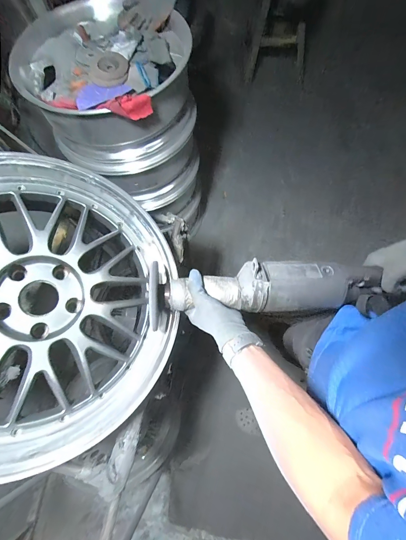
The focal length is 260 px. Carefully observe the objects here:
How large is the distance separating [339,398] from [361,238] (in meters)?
1.279

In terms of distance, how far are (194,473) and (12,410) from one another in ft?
3.012

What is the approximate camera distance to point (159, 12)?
700mm

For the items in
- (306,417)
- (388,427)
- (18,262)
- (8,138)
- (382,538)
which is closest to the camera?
(382,538)

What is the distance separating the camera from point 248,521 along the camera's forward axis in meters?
1.012

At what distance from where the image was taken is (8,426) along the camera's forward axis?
405 millimetres

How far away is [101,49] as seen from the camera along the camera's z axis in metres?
0.661

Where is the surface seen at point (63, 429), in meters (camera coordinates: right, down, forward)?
(-0.235, 0.266, 0.449)

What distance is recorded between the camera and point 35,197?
1.607ft

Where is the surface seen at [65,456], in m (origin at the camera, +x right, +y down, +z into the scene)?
(-0.215, 0.290, 0.421)

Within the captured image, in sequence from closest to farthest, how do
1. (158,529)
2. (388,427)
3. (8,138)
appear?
(388,427) → (8,138) → (158,529)

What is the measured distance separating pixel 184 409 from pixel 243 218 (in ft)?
3.216

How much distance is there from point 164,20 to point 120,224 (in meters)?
0.634

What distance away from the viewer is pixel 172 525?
1.018m

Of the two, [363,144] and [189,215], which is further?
[363,144]

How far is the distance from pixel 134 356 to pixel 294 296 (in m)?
0.332

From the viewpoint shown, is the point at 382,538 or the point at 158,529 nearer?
the point at 382,538

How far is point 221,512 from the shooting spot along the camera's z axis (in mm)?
1032

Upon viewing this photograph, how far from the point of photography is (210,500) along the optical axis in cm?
104.4

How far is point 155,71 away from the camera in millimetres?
673

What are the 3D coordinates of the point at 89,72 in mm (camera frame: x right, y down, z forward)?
(-287, -499, 631)

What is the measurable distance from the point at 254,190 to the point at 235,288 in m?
1.090
